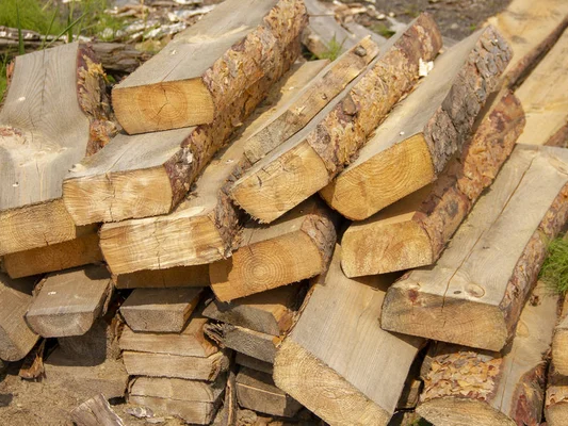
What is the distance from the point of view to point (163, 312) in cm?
351

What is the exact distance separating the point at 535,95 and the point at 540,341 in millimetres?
2341

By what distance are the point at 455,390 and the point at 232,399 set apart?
1263 millimetres

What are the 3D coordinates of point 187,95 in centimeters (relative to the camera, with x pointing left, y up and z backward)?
(41, 50, -331)

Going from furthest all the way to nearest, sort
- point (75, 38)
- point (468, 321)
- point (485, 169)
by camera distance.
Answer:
point (75, 38), point (485, 169), point (468, 321)

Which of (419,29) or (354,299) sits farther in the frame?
(419,29)

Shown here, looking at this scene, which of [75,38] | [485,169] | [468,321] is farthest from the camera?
[75,38]

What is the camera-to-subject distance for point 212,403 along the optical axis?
378cm

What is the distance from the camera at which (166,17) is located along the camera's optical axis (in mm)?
6209

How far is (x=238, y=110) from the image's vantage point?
12.5ft

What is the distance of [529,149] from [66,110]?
2.44 metres

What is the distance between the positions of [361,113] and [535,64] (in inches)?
114

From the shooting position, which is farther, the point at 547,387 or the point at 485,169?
the point at 485,169

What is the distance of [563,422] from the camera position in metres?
3.08

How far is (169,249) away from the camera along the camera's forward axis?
10.1ft

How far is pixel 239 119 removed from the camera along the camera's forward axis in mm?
3854

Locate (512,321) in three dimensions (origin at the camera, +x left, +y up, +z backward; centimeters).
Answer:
(-90, -43, -309)

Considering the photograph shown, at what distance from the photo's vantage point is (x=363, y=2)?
7.00 metres

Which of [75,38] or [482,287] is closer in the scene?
[482,287]

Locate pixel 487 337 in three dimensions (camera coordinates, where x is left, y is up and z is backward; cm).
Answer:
(-80, -49, -307)

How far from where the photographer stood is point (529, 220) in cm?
361

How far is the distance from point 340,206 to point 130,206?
2.81 ft

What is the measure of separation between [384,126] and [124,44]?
2328mm
